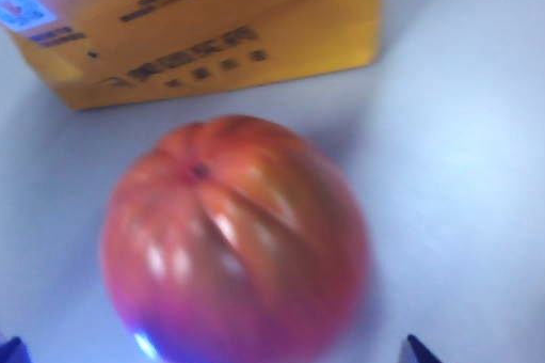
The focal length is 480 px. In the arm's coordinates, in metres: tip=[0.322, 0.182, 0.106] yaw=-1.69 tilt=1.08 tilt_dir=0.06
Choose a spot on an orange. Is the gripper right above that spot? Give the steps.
Orange: pixel (234, 247)
Where the gripper would land: (255, 359)
Gap right in the image ≈ 0.001 m
Gap up in the image ≈ 0.021 m
Image right, in the arm's axes = (cos(yaw), sin(yaw)) = (cos(-1.69), sin(-1.69)) = (-0.119, -0.993)
Image up, in the arm's axes = (-sin(yaw), cos(yaw)) = (0.993, -0.119)
Move = gap right * image right + gap up * image up = 0.001 * (-0.119, -0.993) + 0.021 * (0.993, -0.119) = (0.021, -0.003) m
Target = tip + move = (0.322, 0.182) + (0.021, -0.003) = (0.343, 0.179) m
Length of the move = sqrt(0.021^2 + (-0.003)^2) = 0.021 m
Lined up (within 0.02 m)? 0.021 >= 0.02, so no
